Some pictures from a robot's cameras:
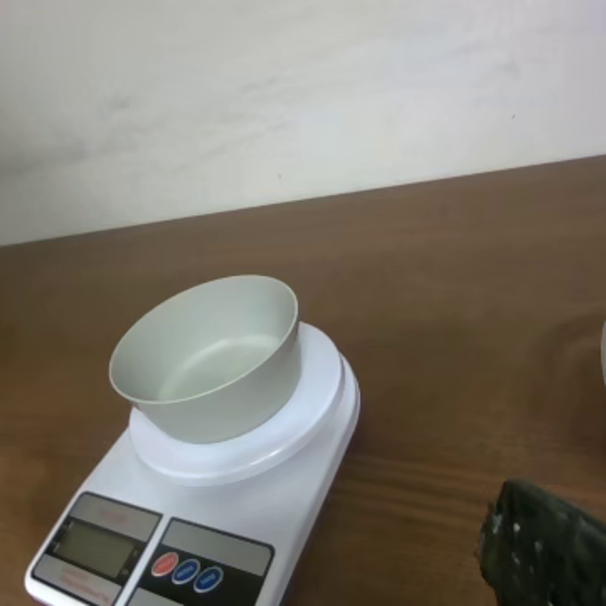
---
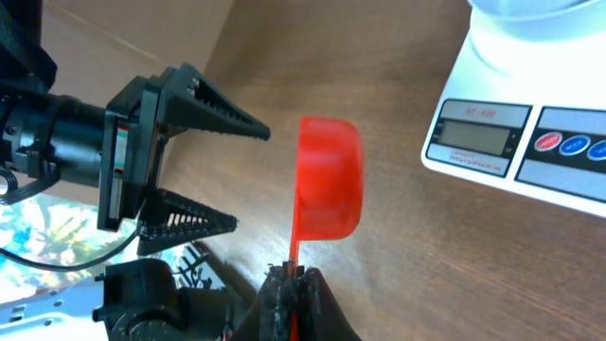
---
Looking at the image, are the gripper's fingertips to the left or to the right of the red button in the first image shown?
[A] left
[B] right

[B] right

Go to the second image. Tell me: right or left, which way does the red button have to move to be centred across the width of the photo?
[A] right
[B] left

[B] left

